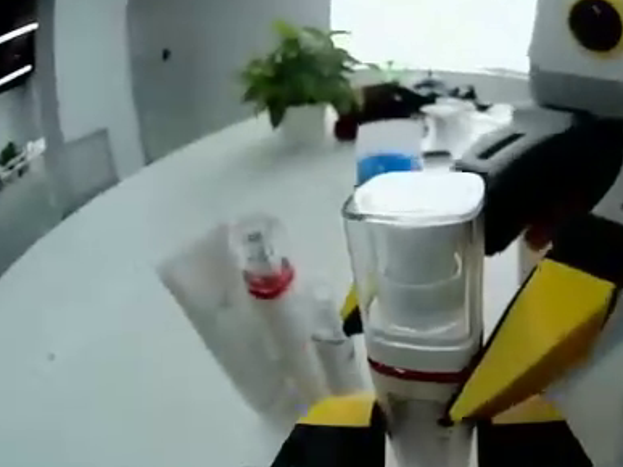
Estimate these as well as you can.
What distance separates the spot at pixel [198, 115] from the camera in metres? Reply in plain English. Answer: Looks like 2.786 m.
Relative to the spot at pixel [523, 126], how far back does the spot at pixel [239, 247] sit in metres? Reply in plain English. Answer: 0.118 m more distance.
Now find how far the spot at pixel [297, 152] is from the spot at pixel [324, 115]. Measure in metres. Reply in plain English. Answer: Close to 0.137 m.
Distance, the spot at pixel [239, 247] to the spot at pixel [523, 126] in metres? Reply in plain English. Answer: Roughly 0.188 m in a straight line.
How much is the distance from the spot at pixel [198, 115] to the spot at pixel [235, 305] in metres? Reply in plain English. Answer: About 2.946 m apart.
